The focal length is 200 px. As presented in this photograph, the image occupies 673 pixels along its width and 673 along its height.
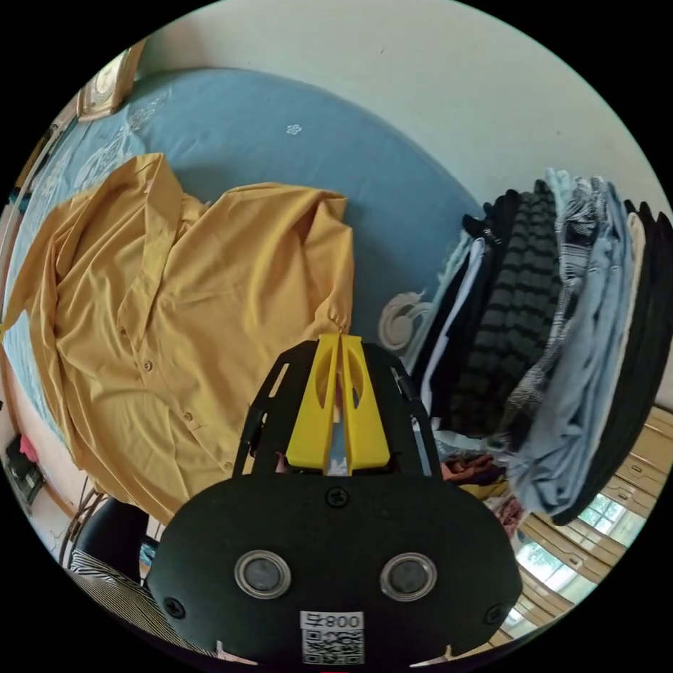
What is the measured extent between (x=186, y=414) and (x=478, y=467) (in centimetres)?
79.8

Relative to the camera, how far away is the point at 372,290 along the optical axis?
0.328 m

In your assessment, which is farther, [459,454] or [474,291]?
[459,454]

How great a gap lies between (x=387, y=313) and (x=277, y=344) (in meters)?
0.193

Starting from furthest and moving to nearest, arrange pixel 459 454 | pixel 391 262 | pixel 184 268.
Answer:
1. pixel 459 454
2. pixel 391 262
3. pixel 184 268

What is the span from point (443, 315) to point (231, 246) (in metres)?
0.356

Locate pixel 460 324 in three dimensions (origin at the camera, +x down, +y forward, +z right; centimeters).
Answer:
(-2.0, 28.8, 20.2)

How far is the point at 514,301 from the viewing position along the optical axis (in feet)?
0.627

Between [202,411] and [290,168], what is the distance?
421 mm

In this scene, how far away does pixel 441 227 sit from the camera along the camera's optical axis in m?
0.340

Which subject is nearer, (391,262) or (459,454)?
(391,262)

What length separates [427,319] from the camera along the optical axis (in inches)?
14.19

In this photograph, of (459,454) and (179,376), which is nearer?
(179,376)

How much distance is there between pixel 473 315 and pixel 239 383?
0.375 metres

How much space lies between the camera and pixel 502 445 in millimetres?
172

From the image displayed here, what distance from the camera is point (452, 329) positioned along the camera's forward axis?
29.6cm

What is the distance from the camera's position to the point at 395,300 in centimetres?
34.2

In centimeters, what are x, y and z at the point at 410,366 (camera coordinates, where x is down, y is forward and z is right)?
(5.4, 34.1, 13.3)

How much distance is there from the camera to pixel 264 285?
266 millimetres

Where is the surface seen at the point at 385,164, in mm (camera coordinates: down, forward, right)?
(-325, 292, 92)

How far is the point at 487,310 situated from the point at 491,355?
0.192ft

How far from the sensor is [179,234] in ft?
0.729

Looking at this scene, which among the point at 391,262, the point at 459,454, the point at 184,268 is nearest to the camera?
the point at 184,268
